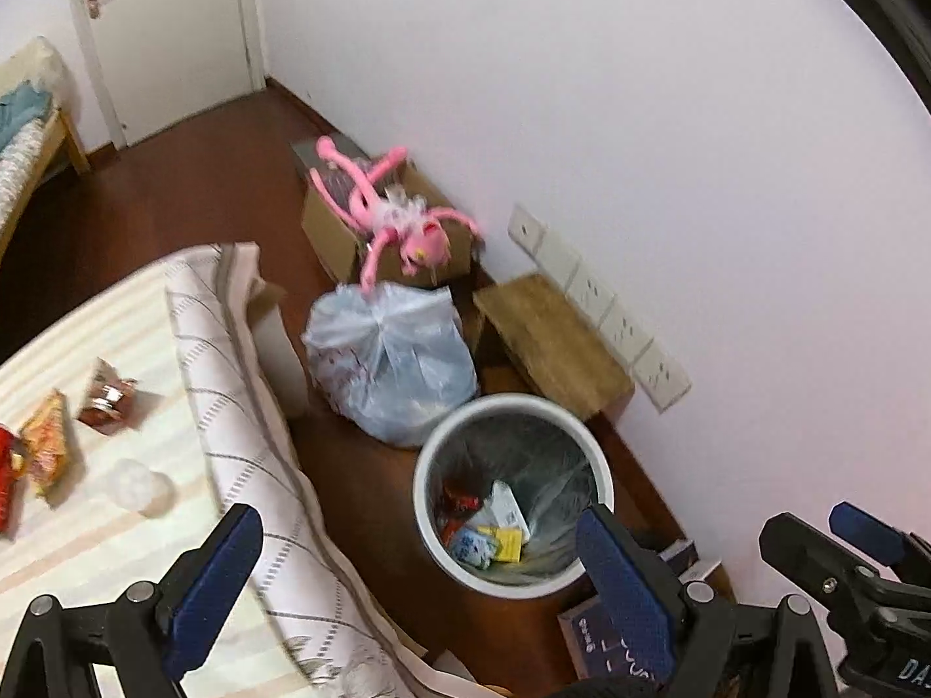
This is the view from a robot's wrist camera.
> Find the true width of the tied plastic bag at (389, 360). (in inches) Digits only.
11
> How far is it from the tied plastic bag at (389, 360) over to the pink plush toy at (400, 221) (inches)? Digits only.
11
